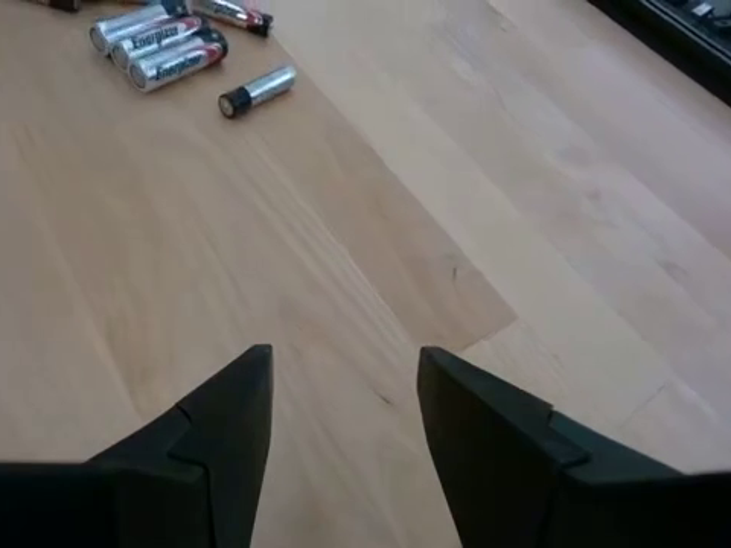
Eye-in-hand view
sideways and up-down end effector shift to the shiny metallic battery at <111, 29> (millimetres; count right and down as positive):
[-97, -82]
Euclidean distance to the small battery at <274, 82> from fingertips (millimetres):
167
